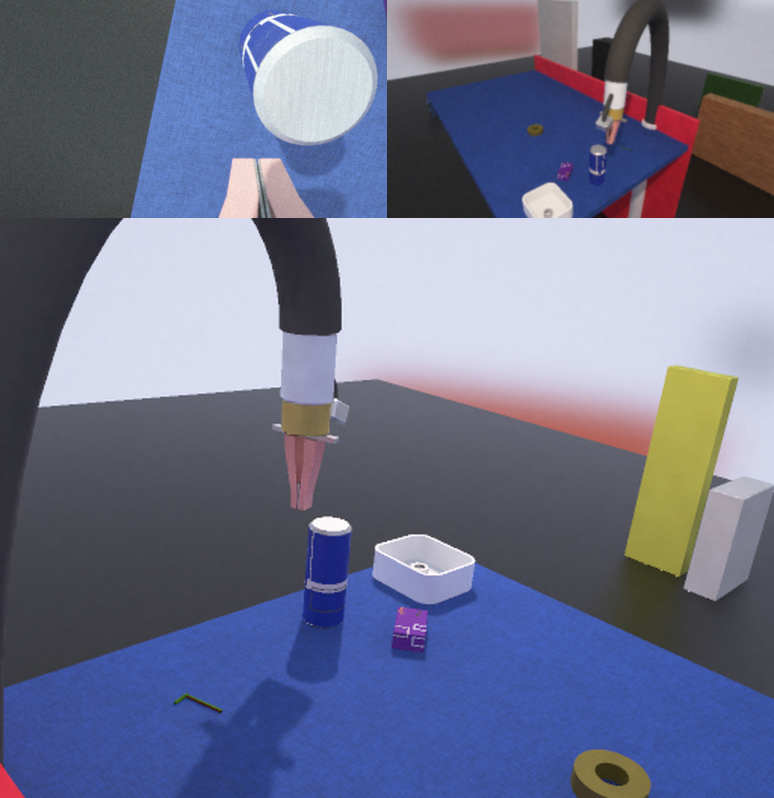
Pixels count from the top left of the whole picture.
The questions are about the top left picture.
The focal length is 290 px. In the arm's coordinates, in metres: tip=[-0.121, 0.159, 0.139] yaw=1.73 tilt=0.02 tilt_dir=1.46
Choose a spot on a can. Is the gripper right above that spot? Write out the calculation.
Can: pixel (306, 76)
Spot straight below the gripper: (237, 75)
Error right in the picture ≈ 0.022 m
Error up in the picture ≈ 0.034 m
Picture right, in the arm's axes = (cos(yaw), sin(yaw)) = (cos(1.73), sin(1.73)) = (-0.159, 0.987)
Picture up, in the arm's axes = (-sin(yaw), cos(yaw)) = (-0.987, -0.159)
Move = error right × picture right + error up × picture up = 0.022 × (-0.159, 0.987) + 0.034 × (-0.987, -0.159) = (-0.037, 0.016) m
Target = tip + move = (-0.121, 0.159) + (-0.037, 0.016) = (-0.158, 0.175) m
Length of the move = √((-0.037)² + 0.016²) = 0.040 m
Lined up (within 0.02 m)? 0.040 ≥ 0.02, so no
